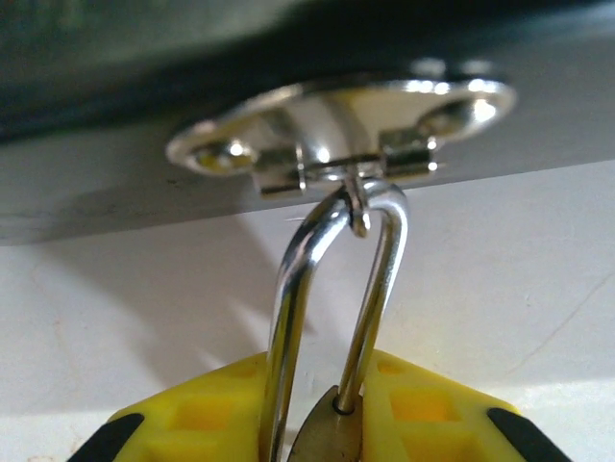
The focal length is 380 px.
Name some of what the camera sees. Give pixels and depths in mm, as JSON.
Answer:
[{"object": "thin silver shackle", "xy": [291, 289], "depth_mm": 58}, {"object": "padlock", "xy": [325, 435], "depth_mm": 82}]

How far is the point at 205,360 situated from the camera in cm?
11.0

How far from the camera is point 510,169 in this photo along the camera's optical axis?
0.090 m

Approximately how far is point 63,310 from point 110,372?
0.081 ft

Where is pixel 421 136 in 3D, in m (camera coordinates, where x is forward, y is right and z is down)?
(0.052, 0.016, -0.013)

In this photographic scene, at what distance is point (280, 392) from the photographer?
6.8 centimetres

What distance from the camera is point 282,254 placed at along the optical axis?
0.106m

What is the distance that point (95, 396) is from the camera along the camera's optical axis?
0.115m

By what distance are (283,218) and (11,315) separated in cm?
9.5

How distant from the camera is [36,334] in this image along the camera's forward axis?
119 millimetres

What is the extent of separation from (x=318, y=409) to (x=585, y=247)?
0.077 meters

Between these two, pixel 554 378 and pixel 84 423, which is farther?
pixel 84 423

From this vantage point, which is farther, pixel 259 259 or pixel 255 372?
pixel 259 259

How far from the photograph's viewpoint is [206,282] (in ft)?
0.360

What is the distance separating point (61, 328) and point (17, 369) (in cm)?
2.1

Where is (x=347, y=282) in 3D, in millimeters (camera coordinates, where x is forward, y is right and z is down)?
(103, 11, 14)

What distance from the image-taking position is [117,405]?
0.374 feet
